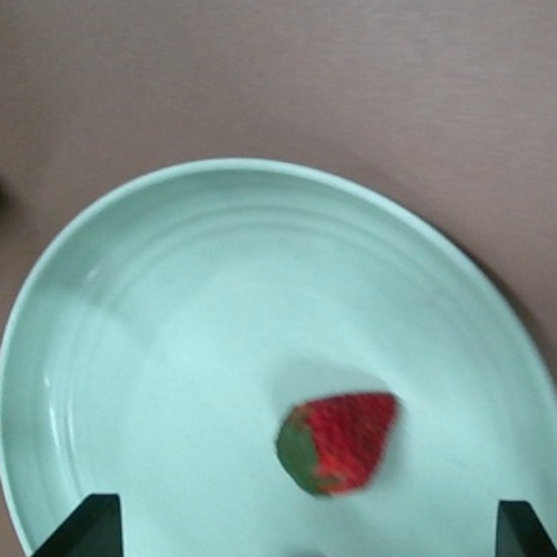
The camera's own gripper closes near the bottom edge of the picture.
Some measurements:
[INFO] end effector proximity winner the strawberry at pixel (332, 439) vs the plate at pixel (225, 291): the strawberry
